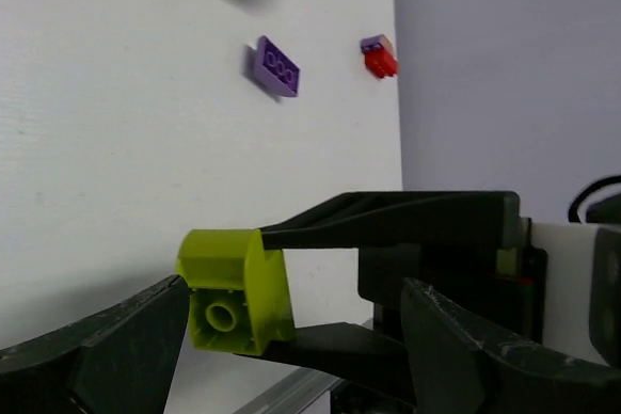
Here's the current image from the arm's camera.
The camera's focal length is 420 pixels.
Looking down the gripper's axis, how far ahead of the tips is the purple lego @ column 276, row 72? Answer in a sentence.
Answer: Along the tool axis, the purple lego @ column 276, row 72 sits beyond the tool tip by 30.0 cm.
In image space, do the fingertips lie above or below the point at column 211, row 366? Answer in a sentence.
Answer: In the image, the fingertips are above the point at column 211, row 366.
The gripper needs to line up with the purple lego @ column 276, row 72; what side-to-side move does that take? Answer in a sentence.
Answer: The arm's lateral step to align the jaws with the purple lego @ column 276, row 72 is 2.7 cm left.
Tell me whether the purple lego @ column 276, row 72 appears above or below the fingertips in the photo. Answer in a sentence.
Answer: The purple lego @ column 276, row 72 appears above the fingertips in the photo.
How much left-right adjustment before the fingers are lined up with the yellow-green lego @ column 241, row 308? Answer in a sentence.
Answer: In the left-right direction, the yellow-green lego @ column 241, row 308 is displaced from the claw by 2.1 cm left.
